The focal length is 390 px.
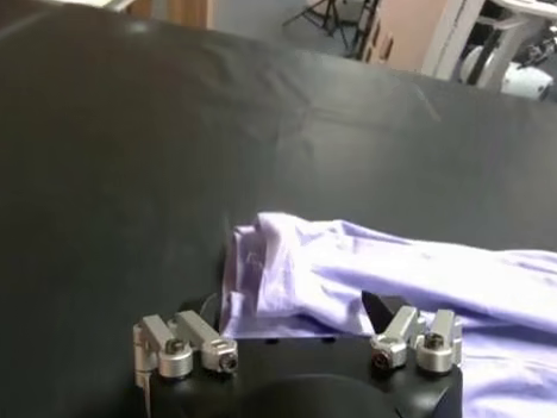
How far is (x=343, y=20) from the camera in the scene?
3358mm

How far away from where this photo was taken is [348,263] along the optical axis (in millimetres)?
260

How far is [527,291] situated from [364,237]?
0.111 metres

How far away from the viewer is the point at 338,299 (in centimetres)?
25.1

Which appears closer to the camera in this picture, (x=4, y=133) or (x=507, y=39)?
(x=4, y=133)

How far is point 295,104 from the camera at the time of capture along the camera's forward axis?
1.503ft

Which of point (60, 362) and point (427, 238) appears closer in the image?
point (60, 362)

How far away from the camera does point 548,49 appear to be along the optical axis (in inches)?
74.78

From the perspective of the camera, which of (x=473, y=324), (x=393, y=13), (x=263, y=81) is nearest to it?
(x=473, y=324)

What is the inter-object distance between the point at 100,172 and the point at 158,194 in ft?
0.173

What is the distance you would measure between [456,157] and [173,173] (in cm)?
30.5

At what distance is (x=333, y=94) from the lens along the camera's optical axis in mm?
495

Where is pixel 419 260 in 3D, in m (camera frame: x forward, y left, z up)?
(0.273, -0.098, -0.036)

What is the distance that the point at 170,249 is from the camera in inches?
10.48

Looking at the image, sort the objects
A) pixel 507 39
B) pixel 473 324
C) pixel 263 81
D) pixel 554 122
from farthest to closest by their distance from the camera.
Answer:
pixel 507 39
pixel 554 122
pixel 263 81
pixel 473 324

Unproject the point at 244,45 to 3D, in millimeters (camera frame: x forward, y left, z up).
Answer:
(560, 48, 232)

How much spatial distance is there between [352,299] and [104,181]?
20.7cm

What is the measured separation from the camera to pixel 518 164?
44.9 centimetres

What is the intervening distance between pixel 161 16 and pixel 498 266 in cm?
109.7

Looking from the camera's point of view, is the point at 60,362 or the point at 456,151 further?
the point at 456,151

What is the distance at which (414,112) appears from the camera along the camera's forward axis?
49.9 centimetres

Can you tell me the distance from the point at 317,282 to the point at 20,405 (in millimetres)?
169

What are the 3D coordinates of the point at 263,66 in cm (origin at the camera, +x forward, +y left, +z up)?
(52.1, 2.0, 18.9)
